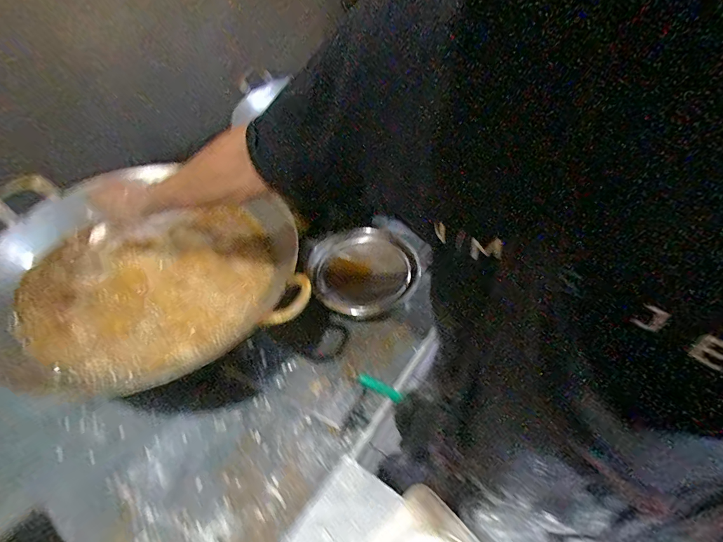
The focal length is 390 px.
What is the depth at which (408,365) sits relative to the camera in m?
0.787

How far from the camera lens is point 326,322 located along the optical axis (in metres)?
0.841

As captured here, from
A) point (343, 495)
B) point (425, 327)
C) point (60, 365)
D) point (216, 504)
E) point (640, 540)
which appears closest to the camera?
point (640, 540)

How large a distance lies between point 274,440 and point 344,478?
261 millimetres

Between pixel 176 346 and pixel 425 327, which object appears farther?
pixel 425 327

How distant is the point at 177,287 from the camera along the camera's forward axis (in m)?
0.624

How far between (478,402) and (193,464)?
53.2cm

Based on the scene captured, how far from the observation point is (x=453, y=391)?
15.42 inches

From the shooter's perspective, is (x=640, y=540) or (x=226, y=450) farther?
(x=226, y=450)

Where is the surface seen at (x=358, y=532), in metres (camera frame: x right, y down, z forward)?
(-0.003, 0.282, 0.418)

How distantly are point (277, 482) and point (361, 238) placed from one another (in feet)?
1.732

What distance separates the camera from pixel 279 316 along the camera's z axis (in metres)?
0.520

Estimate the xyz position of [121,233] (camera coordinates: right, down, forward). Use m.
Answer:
(-0.366, -0.058, 0.592)

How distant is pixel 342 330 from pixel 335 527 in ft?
1.406

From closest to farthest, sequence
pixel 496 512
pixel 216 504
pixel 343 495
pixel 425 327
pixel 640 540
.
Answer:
pixel 640 540
pixel 496 512
pixel 343 495
pixel 216 504
pixel 425 327

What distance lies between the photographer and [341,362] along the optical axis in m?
0.790

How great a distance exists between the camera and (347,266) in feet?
2.937

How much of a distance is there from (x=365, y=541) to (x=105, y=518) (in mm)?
444

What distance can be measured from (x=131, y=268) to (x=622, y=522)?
0.690 metres

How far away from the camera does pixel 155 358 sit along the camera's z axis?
1.769ft

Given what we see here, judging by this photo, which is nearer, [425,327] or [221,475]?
[221,475]

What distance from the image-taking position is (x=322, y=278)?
88.5 cm

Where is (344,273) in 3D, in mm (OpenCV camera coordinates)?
(-39, 5, 888)
